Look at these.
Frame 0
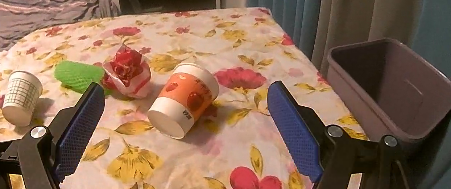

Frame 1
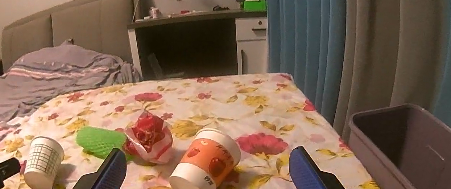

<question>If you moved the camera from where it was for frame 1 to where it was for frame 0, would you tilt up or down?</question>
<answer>Down.</answer>
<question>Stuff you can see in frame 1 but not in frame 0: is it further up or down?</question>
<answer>Up.</answer>
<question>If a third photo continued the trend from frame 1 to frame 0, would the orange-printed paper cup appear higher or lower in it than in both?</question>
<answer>Higher.</answer>
